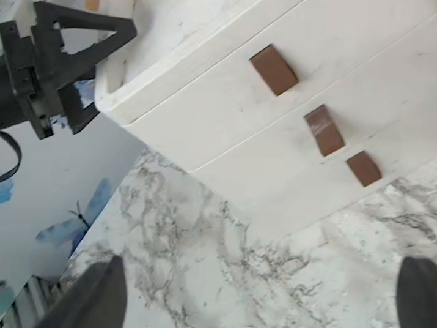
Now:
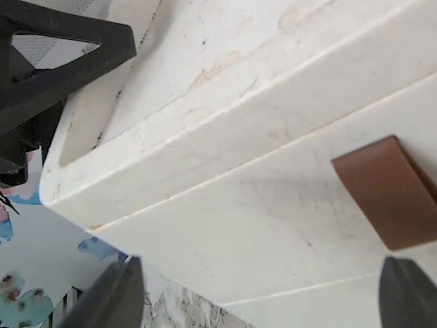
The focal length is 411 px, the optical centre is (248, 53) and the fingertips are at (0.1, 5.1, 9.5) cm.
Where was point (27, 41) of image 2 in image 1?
[67, 33]
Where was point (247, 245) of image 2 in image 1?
[208, 119]
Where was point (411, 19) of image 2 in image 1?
out of view
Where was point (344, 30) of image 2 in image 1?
[251, 3]
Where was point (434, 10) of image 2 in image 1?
out of view
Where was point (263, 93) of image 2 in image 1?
[222, 30]
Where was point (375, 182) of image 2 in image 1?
[268, 66]
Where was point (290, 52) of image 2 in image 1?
[231, 15]
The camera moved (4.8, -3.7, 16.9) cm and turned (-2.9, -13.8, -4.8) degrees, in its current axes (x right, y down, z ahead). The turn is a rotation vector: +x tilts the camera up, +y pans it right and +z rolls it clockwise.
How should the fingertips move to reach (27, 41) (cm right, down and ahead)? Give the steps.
In image 1: (67, 33)
Lens distortion: small
Corrected for the turn = (67, 33) rotated by (2.9, 13.8, 4.8) degrees = (178, 4)
Parallax in x = 178 - 27 = 151 px
Pixels from centre = 178 - 248 = -70 px
Depth = (focal length * move right - pixels from centre * move ahead) / parallax = (411 * 4.8 - (-70) * 16.9) / 151 = (1972.8 - (-1183)) / 151 = 3155.8 / 151 = 20.9 cm
Right of the camera = (x - centre x) * depth / focal length = (27 - 248) * 20.9 / 411 = -11.2 cm
Down from the camera = (y - centre y) * depth / focal length = (41 - 53) * 20.9 / 411 = -0.6 cm
Offset = (right, down, depth) - fingertips = (-11.2, -0.6, 20.9) - (0.1, 5.1, 9.5) = (-11.3, -5.7, 11.4) cm
Would closing now pinch that exact spot? no
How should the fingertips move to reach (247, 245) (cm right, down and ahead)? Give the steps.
In image 1: (208, 119)
Lens distortion: small
Corrected for the turn = (208, 119) rotated by (2.9, 13.8, 4.8) degrees = (303, 99)
Parallax in y = 99 - 245 = -146 px
Pixels from centre = 99 - 53 = 46 px
Depth = (focal length * move down - pixels from centre * move ahead) / parallax = (411 * (-3.7) - 46 * 16.9) / (-146) = (-1520.7 - 777.4) / (-146) = -2298.1 / (-146) = 15.7 cm
Right of the camera ~ 0.0 cm
Down from the camera ~ 6.9 cm
Offset = (right, down, depth) - fingertips = (0.0, 6.9, 15.7) - (0.1, 5.1, 9.5) = (-0.1, 1.8, 6.2) cm
Would closing now pinch that exact spot? no
